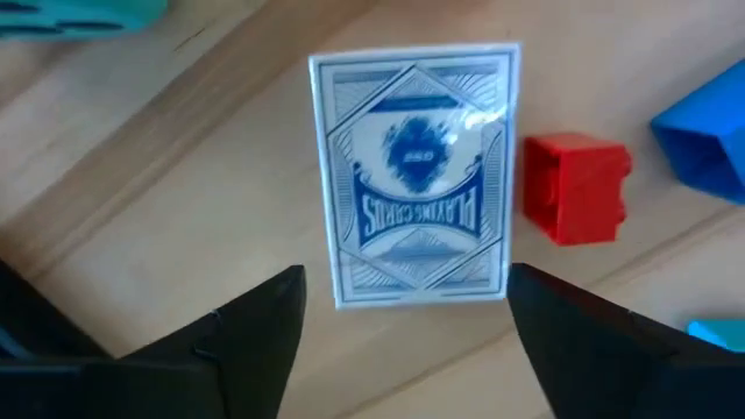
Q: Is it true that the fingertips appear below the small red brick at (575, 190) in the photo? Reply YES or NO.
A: YES
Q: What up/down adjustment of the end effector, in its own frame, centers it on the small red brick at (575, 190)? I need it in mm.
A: up 22
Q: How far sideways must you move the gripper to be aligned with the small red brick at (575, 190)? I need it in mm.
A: right 52
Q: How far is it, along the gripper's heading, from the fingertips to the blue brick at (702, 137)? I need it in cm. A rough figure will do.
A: 3
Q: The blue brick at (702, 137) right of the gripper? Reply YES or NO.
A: YES
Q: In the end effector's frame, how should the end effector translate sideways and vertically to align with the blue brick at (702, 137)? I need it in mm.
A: right 99, up 37
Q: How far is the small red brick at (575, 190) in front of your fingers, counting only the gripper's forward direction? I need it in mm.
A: 16
